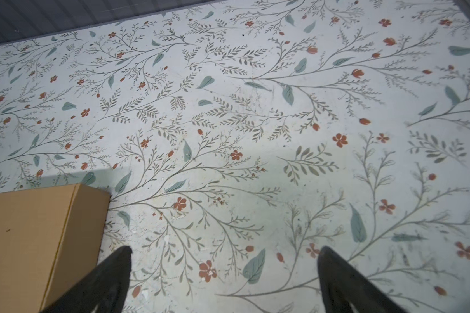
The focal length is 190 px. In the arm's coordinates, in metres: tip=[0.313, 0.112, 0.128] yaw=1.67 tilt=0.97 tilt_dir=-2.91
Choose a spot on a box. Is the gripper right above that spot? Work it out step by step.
Box: at (33, 232)
Where the gripper would land: (247, 258)
Error right in the image ≈ -0.217 m
Error up in the image ≈ 0.021 m
Image right, in the arm's axes = (cos(yaw), sin(yaw)) = (cos(1.67), sin(1.67)) = (-0.099, 0.995)
Image up, in the arm's axes = (-sin(yaw), cos(yaw)) = (-0.995, -0.099)
Move = error right × image right + error up × image up = -0.217 × (-0.099, 0.995) + 0.021 × (-0.995, -0.099) = (0.001, -0.218) m
Target = tip + move = (0.313, 0.112) + (0.001, -0.218) = (0.314, -0.106) m
Distance to move = √(0.001² + (-0.218)²) = 0.218 m
Lined up (within 0.02 m)? 0.218 ≥ 0.02, so no
